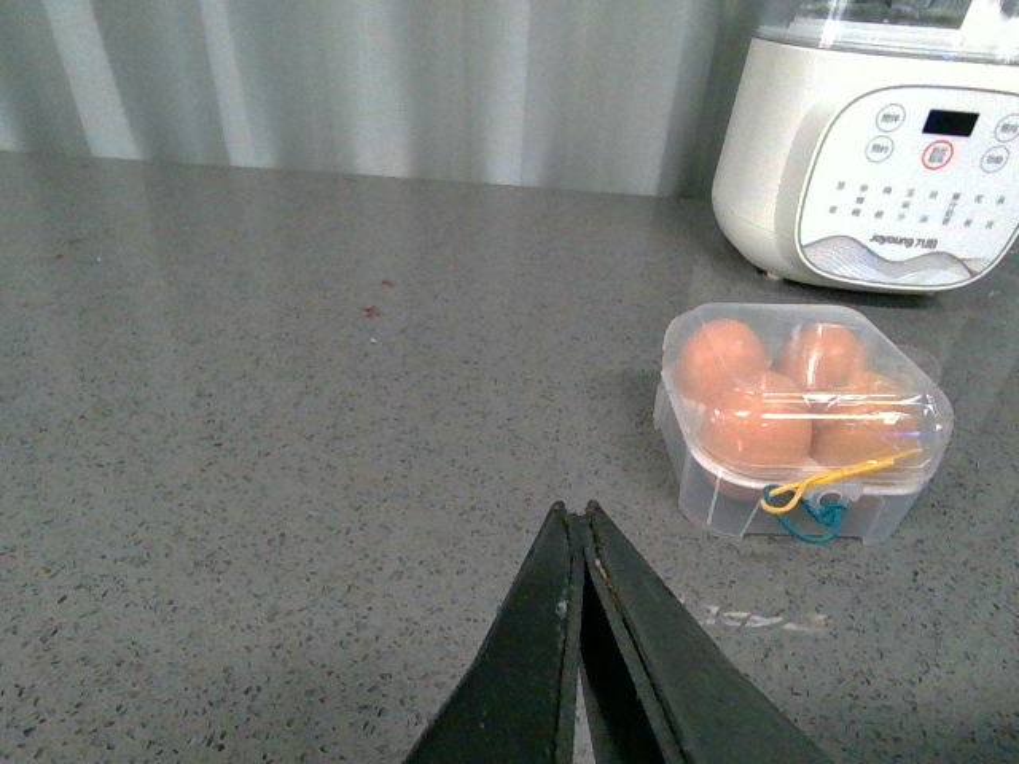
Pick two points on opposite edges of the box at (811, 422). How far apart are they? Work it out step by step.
True size ≈ 12.2 cm
Edge pixels: (654, 415), (950, 429)
Size in pixels = √((950 − 654)² + (429 − 415)²) = 296 px
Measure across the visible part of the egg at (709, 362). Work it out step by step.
True size ≈ 4.1 cm
Edge pixels: (676, 382), (755, 335)
Size in pixels = √((755 − 676)² + (382 − 335)²) = 92 px
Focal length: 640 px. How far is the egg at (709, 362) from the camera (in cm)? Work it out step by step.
Depth = focal length × true size ÷ size in pixels = 640 × 4.1 ÷ 92 = 28.5 cm
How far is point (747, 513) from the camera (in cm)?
25.1
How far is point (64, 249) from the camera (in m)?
0.49
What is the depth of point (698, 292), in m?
0.48
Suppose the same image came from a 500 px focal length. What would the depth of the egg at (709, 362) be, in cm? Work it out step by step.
Depth = focal length × true size ÷ size in pixels = 500 × 4.1 ÷ 92 = 22.3 cm
